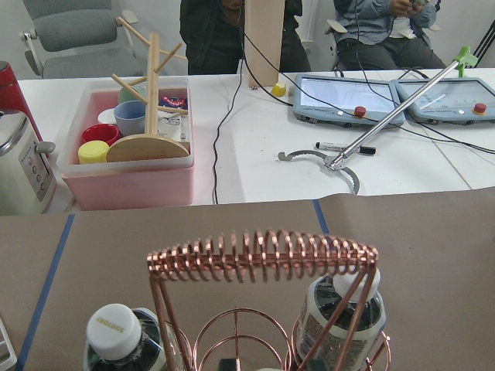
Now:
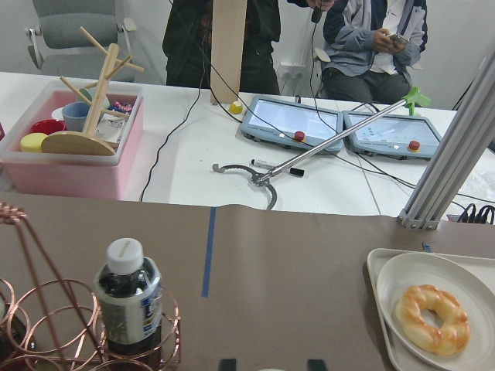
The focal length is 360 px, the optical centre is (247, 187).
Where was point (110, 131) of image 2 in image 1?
[170, 129]
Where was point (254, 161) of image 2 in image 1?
[319, 144]
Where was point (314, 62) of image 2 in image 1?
[325, 36]
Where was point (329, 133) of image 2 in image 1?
[386, 105]
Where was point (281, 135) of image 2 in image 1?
[340, 113]
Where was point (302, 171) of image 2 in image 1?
[373, 149]
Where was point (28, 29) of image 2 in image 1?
[22, 34]
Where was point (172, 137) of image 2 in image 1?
[223, 129]
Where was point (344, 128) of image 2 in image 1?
[400, 98]
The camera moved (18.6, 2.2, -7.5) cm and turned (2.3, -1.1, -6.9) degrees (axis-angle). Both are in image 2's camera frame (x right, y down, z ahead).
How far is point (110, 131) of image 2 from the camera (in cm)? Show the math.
In image 1: (170, 129)
Lens distortion: small
Corrected for the turn = (170, 129) rotated by (-2.3, 1.1, 6.9) degrees = (184, 136)
Shift in x = 184 − 110 = 74 px
Pixels from centre = 184 − 247 = -63 px
Depth = (focal length × move right − pixels from centre × move ahead) ÷ shift = (360 × 18.6 − (-63) × (-7.5)) ÷ 74 = (6696 − 472.5) ÷ 74 = 6223.5 ÷ 74 = 84.1 cm
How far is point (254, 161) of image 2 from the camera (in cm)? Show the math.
In image 1: (319, 144)
Lens distortion: small
Corrected for the turn = (319, 144) rotated by (-2.3, 1.1, 6.9) degrees = (330, 168)
Shift in x = 330 − 254 = 76 px
Pixels from centre = 330 − 247 = 83 px
Depth = (focal length × move right − pixels from centre × move ahead) ÷ shift = (360 × 18.6 − 83 × (-7.5)) ÷ 76 = (6696 − (-622.5)) ÷ 76 = 7318.5 ÷ 76 = 96.3 cm
